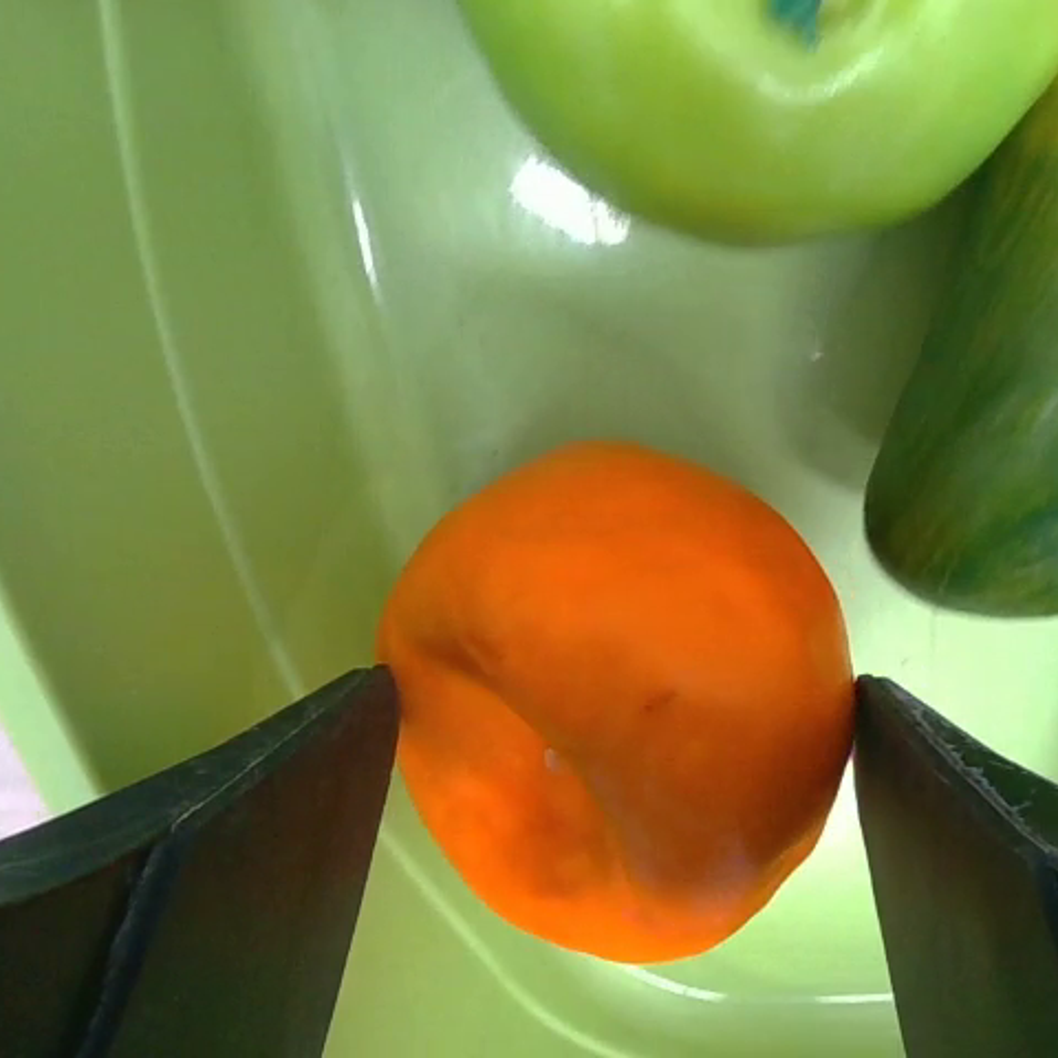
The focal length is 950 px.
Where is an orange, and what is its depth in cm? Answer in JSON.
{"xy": [613, 651], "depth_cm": 12.5}
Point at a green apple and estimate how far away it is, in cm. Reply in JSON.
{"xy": [763, 120], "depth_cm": 9.7}
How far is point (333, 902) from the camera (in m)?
0.118
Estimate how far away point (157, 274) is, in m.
0.137
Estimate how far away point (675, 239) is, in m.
0.163
